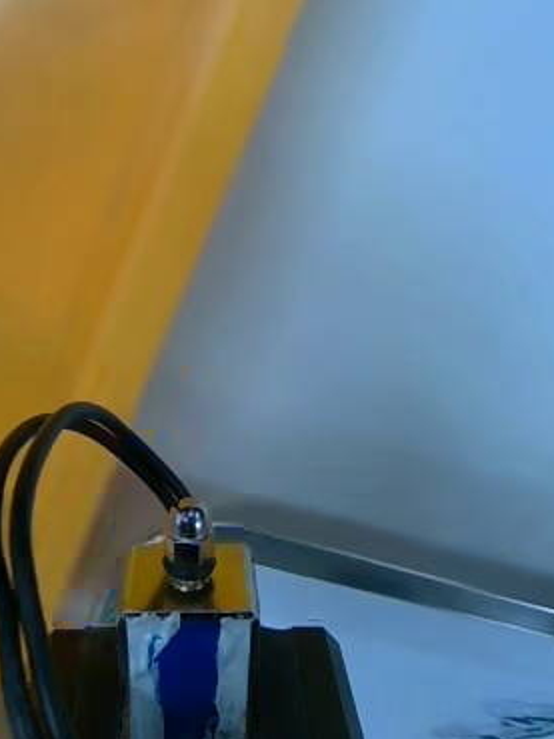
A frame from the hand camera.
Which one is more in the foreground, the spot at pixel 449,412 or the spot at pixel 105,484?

the spot at pixel 105,484

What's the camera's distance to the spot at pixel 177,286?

18.6 cm

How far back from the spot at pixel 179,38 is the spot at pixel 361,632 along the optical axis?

8.9 cm

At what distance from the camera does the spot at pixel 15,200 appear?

23.4 cm

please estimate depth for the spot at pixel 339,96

24.1 cm

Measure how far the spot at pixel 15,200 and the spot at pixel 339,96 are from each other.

10.6 cm

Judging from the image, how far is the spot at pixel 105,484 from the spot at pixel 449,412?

13.6 cm

